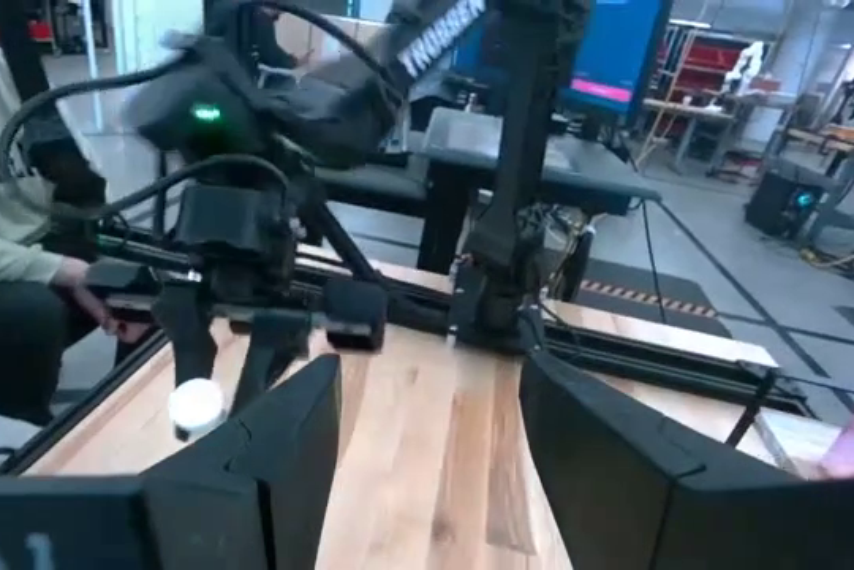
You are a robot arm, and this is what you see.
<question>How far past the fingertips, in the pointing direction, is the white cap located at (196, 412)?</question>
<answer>128mm.</answer>
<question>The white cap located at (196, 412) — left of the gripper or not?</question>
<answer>Yes.</answer>
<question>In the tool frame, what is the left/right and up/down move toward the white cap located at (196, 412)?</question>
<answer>Left 109mm / down 98mm.</answer>
